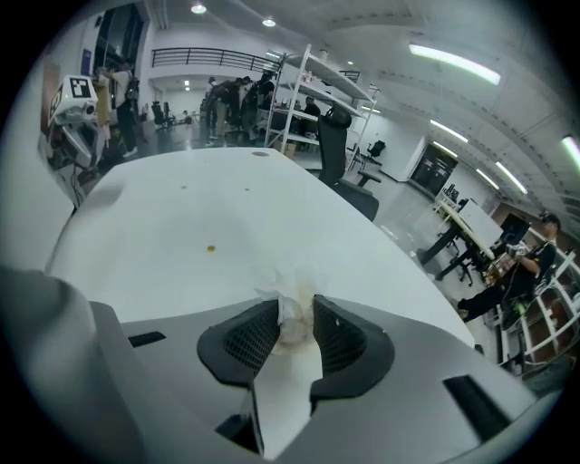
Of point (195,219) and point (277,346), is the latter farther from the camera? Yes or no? No
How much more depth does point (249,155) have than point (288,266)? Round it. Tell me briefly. Roughly 10in farther from the camera.
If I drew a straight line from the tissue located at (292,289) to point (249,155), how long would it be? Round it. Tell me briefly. Roughly 17in in a straight line.
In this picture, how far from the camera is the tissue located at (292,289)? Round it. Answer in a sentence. The tissue located at (292,289) sits about 5in away.
